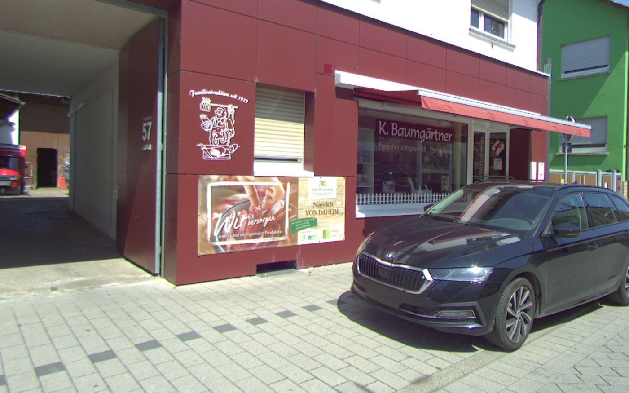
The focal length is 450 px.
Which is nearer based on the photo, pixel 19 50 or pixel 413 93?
pixel 413 93

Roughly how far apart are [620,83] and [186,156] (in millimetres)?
16497

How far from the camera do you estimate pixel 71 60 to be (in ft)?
28.9

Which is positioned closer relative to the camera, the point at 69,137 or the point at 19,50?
the point at 19,50

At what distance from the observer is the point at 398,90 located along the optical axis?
673 centimetres

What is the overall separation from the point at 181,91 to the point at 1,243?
5102mm

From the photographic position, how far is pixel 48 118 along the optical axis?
23.2 m

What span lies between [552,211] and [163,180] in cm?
478

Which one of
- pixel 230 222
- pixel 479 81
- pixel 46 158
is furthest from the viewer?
pixel 46 158

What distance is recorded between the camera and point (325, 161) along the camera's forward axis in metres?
6.99

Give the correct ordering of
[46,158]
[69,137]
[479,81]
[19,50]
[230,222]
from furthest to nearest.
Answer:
1. [46,158]
2. [69,137]
3. [479,81]
4. [19,50]
5. [230,222]

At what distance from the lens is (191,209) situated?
5.72 m

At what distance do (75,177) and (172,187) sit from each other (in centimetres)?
818

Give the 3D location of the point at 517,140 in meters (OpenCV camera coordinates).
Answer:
(5.13, -1.36, 11.09)

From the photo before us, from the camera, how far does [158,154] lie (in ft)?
19.6

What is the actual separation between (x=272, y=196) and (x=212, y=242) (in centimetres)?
107

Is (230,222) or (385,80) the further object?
(385,80)

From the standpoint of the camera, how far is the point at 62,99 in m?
13.2

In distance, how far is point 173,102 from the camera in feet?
19.3

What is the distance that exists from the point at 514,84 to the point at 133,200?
860cm

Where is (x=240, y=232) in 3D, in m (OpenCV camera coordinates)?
(-1.01, 0.47, 6.16)

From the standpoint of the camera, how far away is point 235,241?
240 inches

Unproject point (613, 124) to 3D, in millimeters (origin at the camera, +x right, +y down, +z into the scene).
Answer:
(10898, -2513, 15877)
